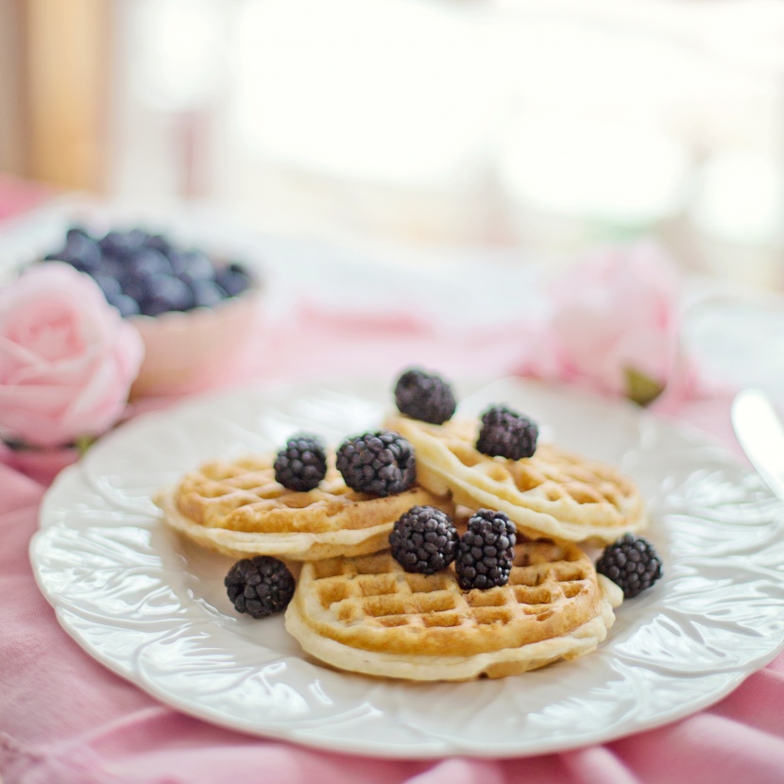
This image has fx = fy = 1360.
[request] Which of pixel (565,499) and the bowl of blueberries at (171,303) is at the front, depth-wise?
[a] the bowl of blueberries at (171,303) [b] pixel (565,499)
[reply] b
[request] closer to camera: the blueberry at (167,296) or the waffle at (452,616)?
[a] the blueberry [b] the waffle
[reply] b
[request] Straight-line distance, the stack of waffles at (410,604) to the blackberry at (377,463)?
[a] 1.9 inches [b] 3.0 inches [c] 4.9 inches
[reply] a
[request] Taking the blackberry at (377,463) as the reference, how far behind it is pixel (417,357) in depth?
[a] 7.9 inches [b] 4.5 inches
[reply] a
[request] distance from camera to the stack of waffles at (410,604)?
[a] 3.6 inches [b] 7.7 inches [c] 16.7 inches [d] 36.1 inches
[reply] c
